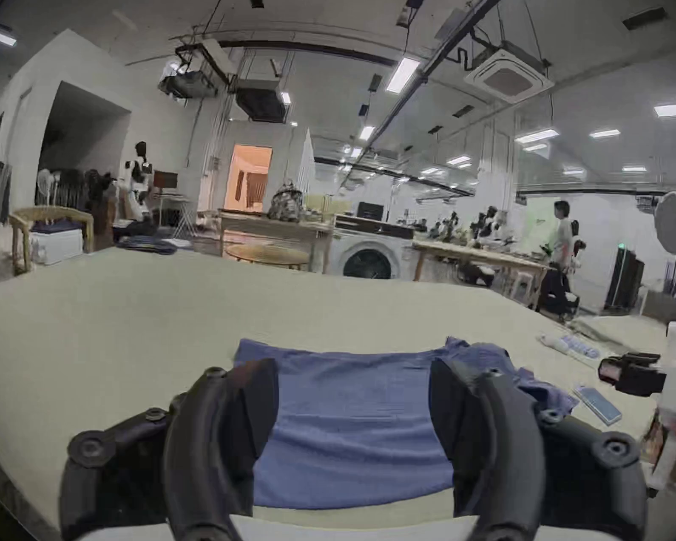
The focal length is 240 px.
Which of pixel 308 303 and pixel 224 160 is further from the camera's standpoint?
pixel 224 160

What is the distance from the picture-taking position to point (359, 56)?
3.099 m

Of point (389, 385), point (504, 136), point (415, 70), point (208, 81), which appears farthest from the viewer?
point (504, 136)

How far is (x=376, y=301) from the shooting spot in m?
0.871

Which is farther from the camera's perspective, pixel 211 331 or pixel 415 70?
pixel 415 70

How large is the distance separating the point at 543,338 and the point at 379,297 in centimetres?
63.5

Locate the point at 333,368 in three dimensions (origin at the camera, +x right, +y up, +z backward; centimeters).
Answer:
(-1.0, -18.5, -43.6)

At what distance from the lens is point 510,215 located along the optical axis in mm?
5677

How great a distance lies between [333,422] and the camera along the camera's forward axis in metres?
0.316

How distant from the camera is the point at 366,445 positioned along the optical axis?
0.282m

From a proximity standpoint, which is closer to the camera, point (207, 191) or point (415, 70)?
point (415, 70)

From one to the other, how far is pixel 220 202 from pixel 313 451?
678.6cm

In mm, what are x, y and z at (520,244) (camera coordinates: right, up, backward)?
(4090, 511, -4400)

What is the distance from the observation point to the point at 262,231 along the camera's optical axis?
1699 millimetres

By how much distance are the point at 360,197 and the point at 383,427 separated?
326.00 inches

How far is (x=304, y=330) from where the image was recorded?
0.580 meters

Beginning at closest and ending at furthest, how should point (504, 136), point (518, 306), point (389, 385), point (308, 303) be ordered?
point (389, 385)
point (308, 303)
point (518, 306)
point (504, 136)

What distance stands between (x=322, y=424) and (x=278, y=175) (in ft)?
21.610

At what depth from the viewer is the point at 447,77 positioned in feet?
15.145

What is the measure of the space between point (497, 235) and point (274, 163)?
5.664 m

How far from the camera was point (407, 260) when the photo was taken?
1711 mm

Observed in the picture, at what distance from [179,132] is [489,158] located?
8.479 metres

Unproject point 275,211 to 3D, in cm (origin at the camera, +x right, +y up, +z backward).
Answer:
(-48.3, 45.1, -178.9)
